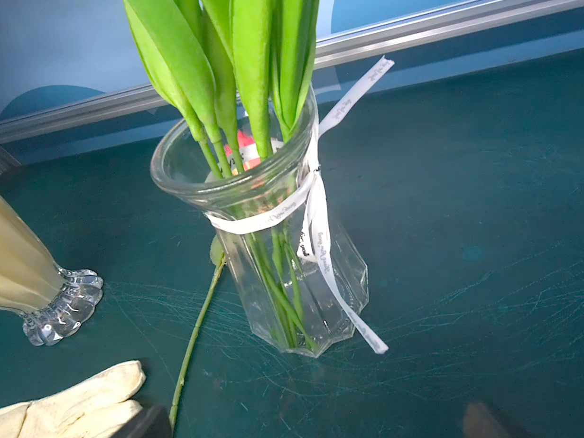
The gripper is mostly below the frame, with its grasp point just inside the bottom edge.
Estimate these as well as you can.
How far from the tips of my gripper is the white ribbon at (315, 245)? ~4.5 in
